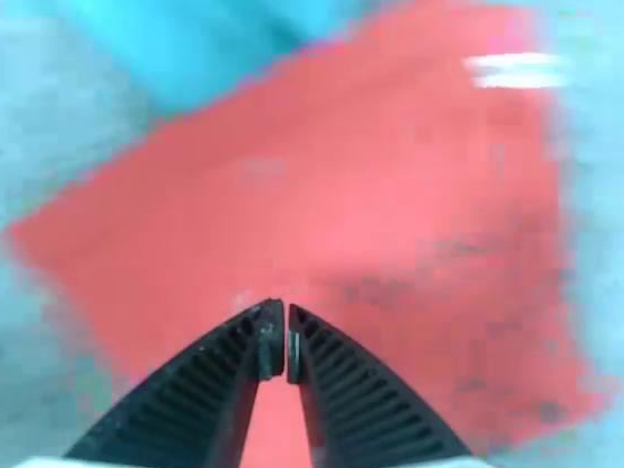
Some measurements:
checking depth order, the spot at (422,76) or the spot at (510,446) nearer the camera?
spot at (422,76)
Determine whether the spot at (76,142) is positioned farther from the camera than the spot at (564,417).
nope
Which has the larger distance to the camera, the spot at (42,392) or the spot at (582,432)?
spot at (582,432)
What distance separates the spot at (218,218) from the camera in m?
0.187
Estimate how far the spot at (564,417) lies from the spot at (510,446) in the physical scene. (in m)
0.027
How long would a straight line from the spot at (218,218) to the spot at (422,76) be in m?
0.091
